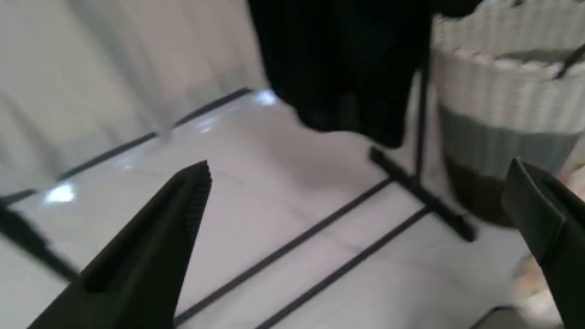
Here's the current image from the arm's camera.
1. Is the spot at pixel (250, 125) less than 3 metres out from the lens?
yep
2. Depth difference? the spot at pixel (183, 83) vs. the spot at pixel (494, 108). [meters]
0.73 metres
3. How far is the spot at pixel (193, 306) from me, looking through this camera? [meters]
0.95 metres
4. How much further from the lens than the spot at pixel (546, 43) is the spot at pixel (248, 92)? [meters]
0.64 metres
